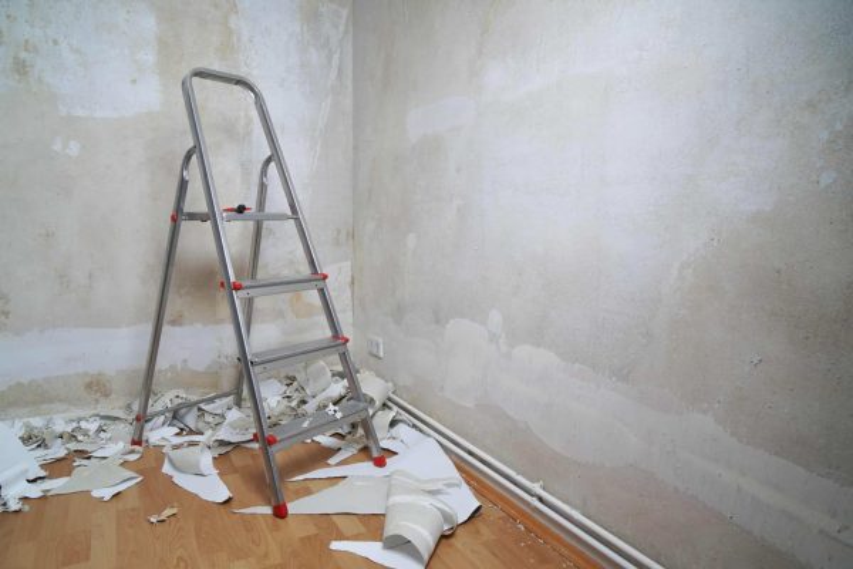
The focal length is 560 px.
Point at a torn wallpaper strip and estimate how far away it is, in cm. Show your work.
Pixel: (415, 465)
Opposite edges: (292, 478), (467, 485)
Apparent size = √((467 − 292)² + (485 − 478)²) = 175 px
Real size ≈ 59.8 cm
Distance from the camera = focal length × real size ÷ apparent size = 560 × 59.8 ÷ 175 = 191.4 cm
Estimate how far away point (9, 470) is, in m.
1.78
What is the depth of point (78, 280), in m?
2.10
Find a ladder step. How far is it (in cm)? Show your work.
Pixel: (239, 216)
Opposite edges: (181, 216), (294, 216)
Apparent size = 294 − 181 = 113 px
Real size ≈ 37.7 cm
Distance from the camera = focal length × real size ÷ apparent size = 560 × 37.7 ÷ 113 = 186.8 cm
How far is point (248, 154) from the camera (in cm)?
233.6
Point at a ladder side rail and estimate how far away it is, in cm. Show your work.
Pixel: (229, 270)
Opposite edges: (195, 70), (276, 501)
Apparent size = √((276 − 195)² + (501 − 70)²) = 439 px
Real size ≈ 136.5 cm
Distance from the camera = focal length × real size ÷ apparent size = 560 × 136.5 ÷ 439 = 174.1 cm
